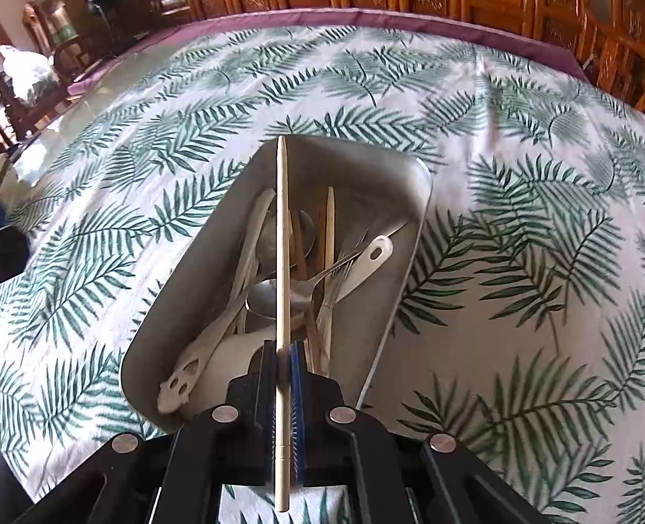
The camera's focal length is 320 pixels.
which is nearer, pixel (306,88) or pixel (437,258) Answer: pixel (437,258)
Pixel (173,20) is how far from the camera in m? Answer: 1.150
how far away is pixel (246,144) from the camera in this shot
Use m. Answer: 0.312
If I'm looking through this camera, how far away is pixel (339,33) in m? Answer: 0.470
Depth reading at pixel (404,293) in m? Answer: 0.210
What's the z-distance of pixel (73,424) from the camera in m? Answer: 0.172
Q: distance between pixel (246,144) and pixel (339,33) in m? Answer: 0.346
